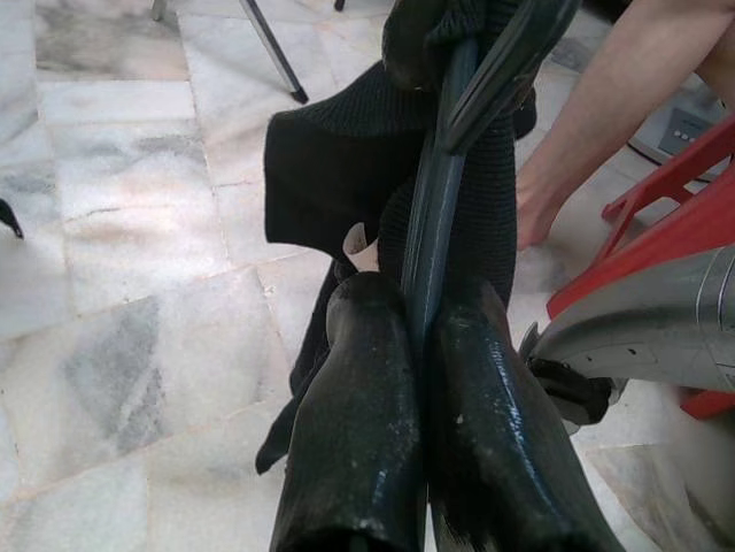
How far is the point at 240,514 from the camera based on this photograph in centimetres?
67.1

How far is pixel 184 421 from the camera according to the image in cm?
72.0

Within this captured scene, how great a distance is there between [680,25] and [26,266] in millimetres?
1040

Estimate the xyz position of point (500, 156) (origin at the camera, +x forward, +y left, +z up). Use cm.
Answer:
(9.8, -2.8, 2.7)

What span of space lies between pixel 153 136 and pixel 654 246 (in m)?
0.957

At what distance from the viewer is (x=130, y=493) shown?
0.667 m

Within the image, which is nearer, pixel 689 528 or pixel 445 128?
pixel 445 128

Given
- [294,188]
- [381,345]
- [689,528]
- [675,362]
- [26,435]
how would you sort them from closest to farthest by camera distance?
[381,345]
[294,188]
[675,362]
[26,435]
[689,528]

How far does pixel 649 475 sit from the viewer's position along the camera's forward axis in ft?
2.656

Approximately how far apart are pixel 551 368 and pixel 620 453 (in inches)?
20.50

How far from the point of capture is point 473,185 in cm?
10.2

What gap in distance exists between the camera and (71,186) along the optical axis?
88.0 cm

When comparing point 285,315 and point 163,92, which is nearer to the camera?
point 285,315

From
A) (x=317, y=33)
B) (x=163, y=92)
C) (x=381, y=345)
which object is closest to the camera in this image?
(x=381, y=345)

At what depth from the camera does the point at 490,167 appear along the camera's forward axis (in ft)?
0.326

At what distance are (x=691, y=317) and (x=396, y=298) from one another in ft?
1.014

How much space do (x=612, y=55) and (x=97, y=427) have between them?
2.949 feet

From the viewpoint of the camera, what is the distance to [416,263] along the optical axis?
81 mm

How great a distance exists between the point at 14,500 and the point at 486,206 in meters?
0.832

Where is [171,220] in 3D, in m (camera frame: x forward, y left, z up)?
(0.872, 0.381, 0.116)

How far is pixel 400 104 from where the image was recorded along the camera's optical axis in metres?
0.102

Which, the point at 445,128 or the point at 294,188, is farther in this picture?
the point at 294,188

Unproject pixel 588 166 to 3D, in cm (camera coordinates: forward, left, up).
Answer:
(68.2, -32.6, 17.1)
